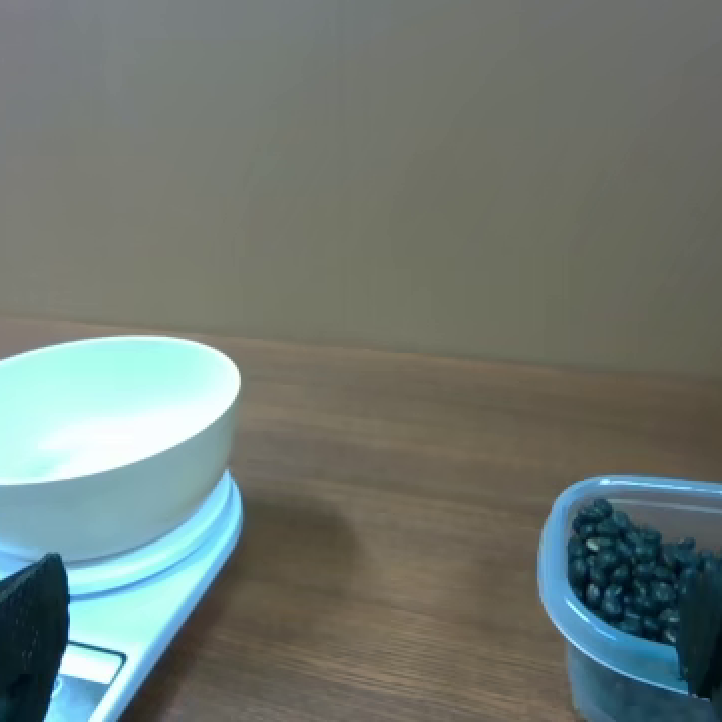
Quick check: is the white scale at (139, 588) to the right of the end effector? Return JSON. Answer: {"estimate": false}
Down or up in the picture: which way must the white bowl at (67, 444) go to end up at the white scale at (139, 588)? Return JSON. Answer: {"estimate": "down"}
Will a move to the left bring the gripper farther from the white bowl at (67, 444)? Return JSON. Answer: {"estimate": false}
